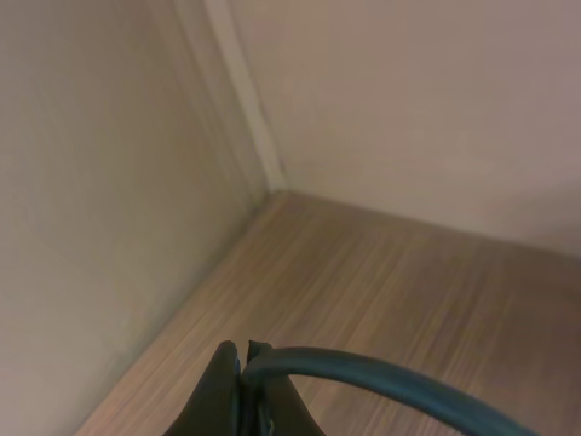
Question: depth of the point at <534, 79>
No need to be exact.
Answer: about 29 centimetres

Question: what's the real distance the point at <534, 79> to the point at <7, 394>
No need to be exact.
Answer: about 48 centimetres

Question: How far from the camera would you say the point at <386, 90> is? No need to be exact.
Answer: about 36 centimetres

Question: what depth is the point at <7, 394> at
No need to be exact.
Answer: about 31 centimetres

Question: Which is the far one, the point at <53, 33> or the point at <153, 154>?
Answer: the point at <153, 154>

Question: From the viewpoint of this shot, is the point at <347, 46> under 50 centimetres away?
Answer: yep

